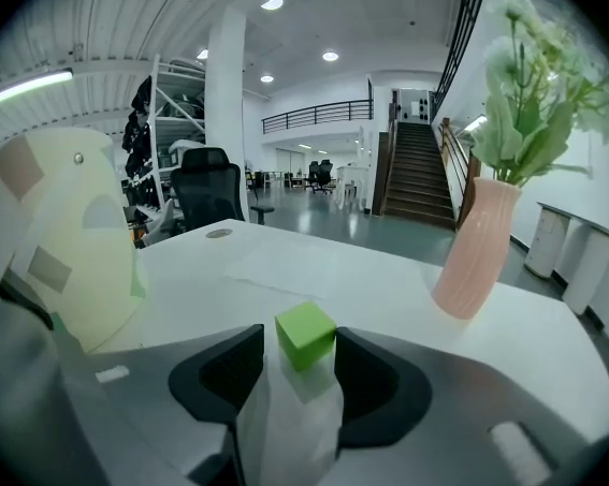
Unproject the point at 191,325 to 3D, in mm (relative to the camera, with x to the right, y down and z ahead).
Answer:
(-98, 72, 114)

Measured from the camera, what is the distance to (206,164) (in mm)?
1006

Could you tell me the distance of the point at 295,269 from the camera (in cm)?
20.1

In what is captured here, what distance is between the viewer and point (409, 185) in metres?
2.557

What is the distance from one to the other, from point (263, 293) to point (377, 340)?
0.394 feet

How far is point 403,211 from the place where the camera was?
2331mm

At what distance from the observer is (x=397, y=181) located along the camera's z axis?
8.784ft

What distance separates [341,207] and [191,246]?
2609mm

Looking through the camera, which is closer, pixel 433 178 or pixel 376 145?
pixel 376 145

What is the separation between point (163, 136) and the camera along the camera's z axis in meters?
1.159

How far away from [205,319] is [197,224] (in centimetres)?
111.5

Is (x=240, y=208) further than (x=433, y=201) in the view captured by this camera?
No

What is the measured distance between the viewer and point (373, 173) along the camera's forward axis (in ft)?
7.326

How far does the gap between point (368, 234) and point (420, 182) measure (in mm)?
1840

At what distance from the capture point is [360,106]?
467.9cm

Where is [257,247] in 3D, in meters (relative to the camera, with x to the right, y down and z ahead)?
(-0.078, 0.007, 0.262)

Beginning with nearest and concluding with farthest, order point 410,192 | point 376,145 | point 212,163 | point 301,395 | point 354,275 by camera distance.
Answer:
point 301,395, point 354,275, point 212,163, point 376,145, point 410,192

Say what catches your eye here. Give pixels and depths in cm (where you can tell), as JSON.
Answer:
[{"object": "green block", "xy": [305, 335], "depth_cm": 8.8}, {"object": "pink vase", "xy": [472, 247]}]
